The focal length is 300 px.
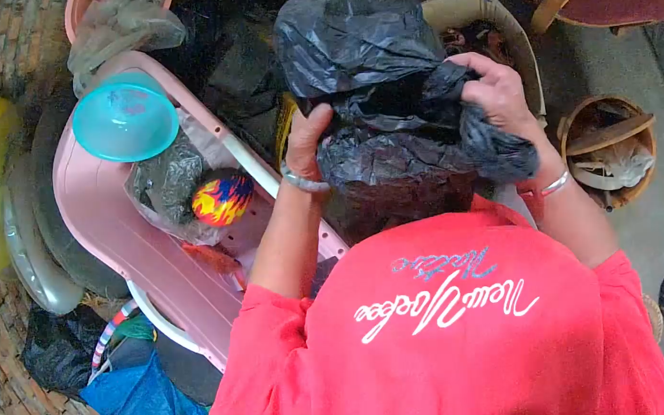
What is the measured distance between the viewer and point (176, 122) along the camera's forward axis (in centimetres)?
71.2

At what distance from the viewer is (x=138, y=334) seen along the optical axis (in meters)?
0.94

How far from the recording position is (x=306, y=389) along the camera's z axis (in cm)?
19.0

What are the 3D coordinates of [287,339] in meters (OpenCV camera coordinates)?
(-0.044, 0.121, 0.253)

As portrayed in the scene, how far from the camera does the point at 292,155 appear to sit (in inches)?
13.26

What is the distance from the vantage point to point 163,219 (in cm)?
86.9

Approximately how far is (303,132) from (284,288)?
0.616ft

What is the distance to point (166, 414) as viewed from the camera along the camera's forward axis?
89.7cm

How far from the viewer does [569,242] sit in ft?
0.75

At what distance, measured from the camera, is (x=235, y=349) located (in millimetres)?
262

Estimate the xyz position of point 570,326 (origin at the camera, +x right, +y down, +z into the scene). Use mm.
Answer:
(173, 88, 152)

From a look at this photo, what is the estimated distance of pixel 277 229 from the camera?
0.36 meters

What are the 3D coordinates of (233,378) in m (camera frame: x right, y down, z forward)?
(-0.095, 0.151, 0.225)

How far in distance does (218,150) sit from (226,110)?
145 millimetres
